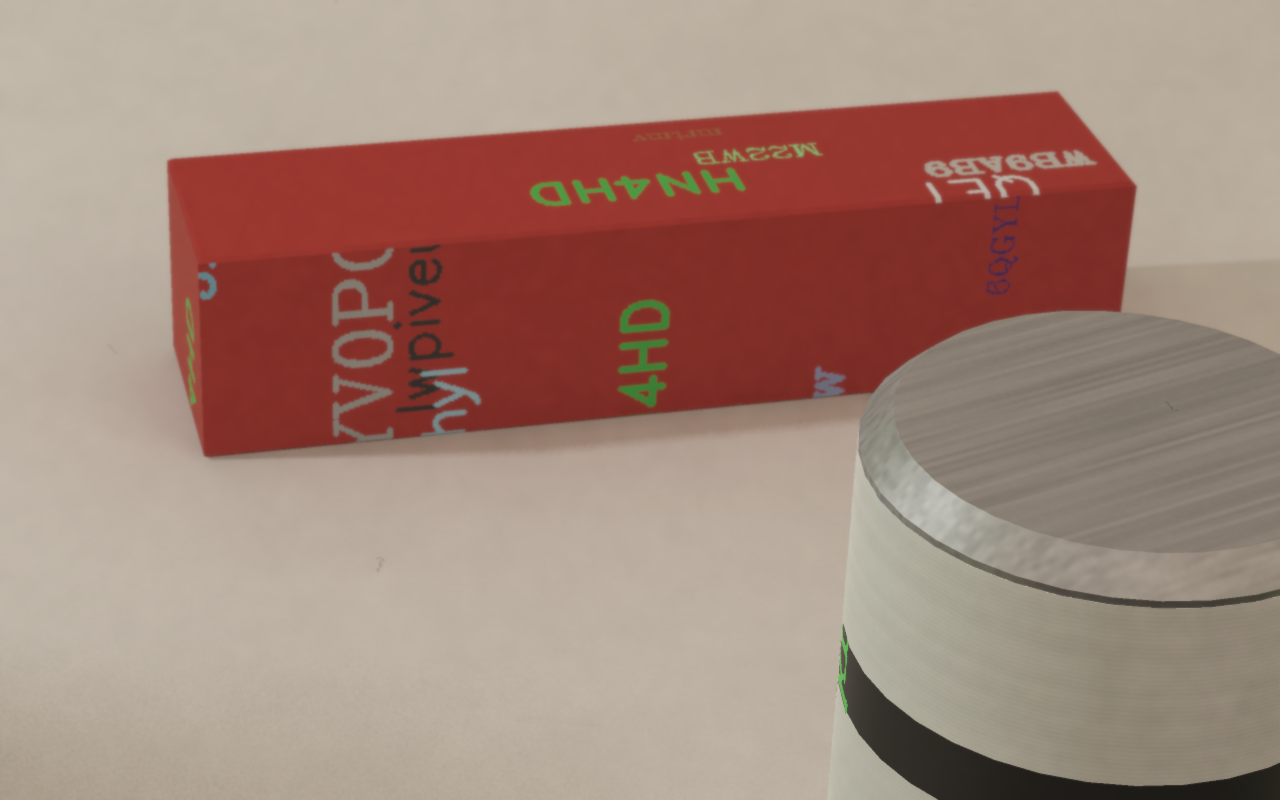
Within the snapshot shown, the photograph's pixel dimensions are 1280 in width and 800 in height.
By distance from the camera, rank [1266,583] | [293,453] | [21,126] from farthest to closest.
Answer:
[21,126]
[293,453]
[1266,583]

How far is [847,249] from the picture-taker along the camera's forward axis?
0.644 meters

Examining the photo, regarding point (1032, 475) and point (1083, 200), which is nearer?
point (1032, 475)

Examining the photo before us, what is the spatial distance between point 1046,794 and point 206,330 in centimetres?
25.6

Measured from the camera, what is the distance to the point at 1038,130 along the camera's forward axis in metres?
0.671

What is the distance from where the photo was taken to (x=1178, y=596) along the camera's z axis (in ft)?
1.277

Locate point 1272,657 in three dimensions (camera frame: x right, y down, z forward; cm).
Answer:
(7.4, 3.0, 39.7)

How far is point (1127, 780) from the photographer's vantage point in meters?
0.402

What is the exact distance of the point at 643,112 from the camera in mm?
769

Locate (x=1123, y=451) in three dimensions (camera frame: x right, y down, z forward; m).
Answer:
(0.059, 0.006, 0.410)

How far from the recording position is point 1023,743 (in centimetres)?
40.3

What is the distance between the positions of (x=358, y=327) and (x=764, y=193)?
8.2 centimetres

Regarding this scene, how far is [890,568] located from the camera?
1.339 ft

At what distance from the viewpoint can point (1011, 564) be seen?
1.289 ft

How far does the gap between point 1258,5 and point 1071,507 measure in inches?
18.21

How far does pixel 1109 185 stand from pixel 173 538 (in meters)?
0.192

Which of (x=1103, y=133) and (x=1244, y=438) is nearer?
(x=1244, y=438)

